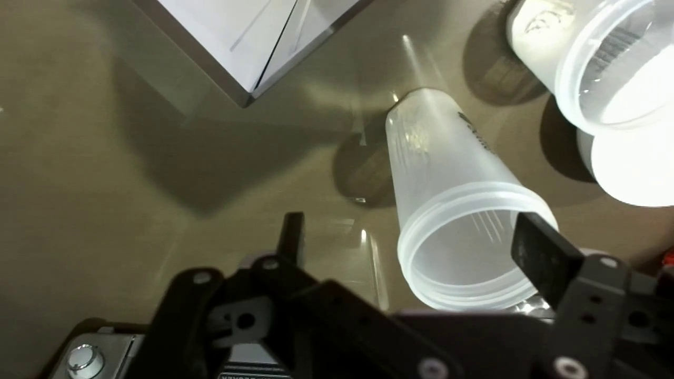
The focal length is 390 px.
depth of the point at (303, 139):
37.9 cm
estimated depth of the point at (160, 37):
32.2 cm
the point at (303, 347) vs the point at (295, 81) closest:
The point at (303, 347)
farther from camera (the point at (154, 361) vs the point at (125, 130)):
The point at (125, 130)
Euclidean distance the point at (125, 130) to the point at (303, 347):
35.0 cm
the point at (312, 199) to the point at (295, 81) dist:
13.2 cm
